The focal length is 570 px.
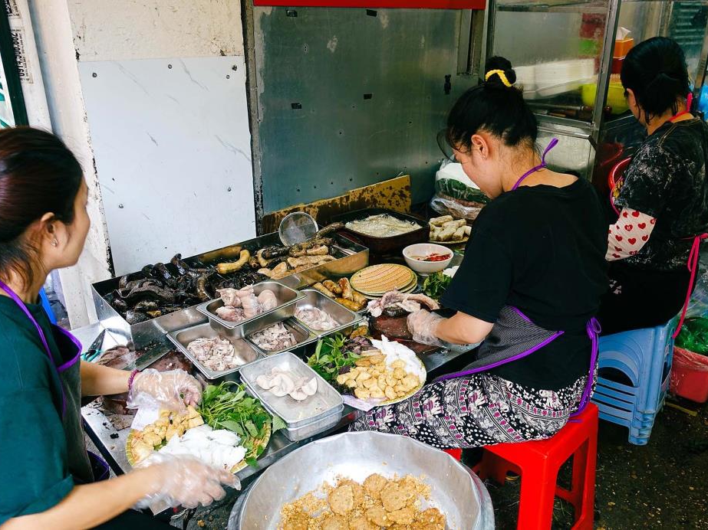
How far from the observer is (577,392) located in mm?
2358

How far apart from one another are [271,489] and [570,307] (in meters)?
1.29

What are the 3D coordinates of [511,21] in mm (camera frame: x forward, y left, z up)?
(4558, -1262, 1955)

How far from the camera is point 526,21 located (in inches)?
177

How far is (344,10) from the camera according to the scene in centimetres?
376

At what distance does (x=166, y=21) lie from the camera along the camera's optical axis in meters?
3.03

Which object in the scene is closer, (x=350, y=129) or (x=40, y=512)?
(x=40, y=512)

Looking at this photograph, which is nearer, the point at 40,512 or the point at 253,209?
the point at 40,512

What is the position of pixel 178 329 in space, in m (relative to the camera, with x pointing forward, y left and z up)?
(2.72, 0.84, -0.31)

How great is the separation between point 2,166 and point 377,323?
74.5 inches

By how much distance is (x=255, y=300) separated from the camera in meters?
2.80

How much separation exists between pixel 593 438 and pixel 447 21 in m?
3.33

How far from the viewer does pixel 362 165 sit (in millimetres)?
4332

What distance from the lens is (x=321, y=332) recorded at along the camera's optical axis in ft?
8.87

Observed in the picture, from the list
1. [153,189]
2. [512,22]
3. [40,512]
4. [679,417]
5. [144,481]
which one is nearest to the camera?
[40,512]

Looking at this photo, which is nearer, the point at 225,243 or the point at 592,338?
the point at 592,338

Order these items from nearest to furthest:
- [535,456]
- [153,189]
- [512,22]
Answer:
[535,456] → [153,189] → [512,22]

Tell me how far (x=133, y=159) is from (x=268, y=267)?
0.95 meters

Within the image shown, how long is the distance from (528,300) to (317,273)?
1.37 meters

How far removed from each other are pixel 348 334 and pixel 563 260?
1.14 meters

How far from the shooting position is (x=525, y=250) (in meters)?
2.02

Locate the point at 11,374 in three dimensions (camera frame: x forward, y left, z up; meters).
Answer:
(1.34, 0.81, -0.26)

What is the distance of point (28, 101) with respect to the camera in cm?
328
